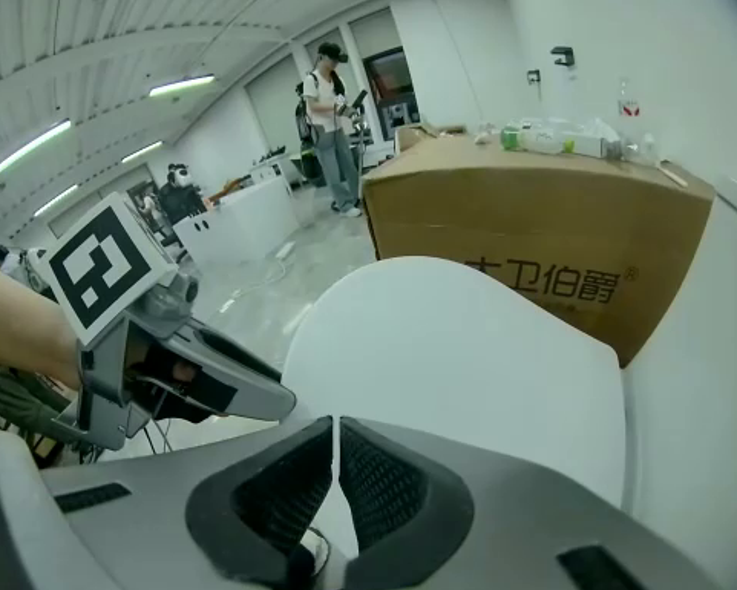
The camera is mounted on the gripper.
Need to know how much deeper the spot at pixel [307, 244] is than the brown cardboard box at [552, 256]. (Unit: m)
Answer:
It's 1.53 metres farther away.
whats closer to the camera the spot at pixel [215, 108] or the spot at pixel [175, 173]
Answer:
The spot at pixel [175, 173] is closest.
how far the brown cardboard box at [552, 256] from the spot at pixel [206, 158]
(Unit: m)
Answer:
About 6.26 metres.
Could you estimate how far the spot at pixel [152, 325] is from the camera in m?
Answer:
0.10 metres, roughly.
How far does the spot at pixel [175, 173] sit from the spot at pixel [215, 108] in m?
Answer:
approx 2.54 metres
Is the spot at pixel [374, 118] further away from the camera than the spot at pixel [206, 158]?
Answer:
No
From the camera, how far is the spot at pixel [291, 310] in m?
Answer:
Looks like 1.25 metres.
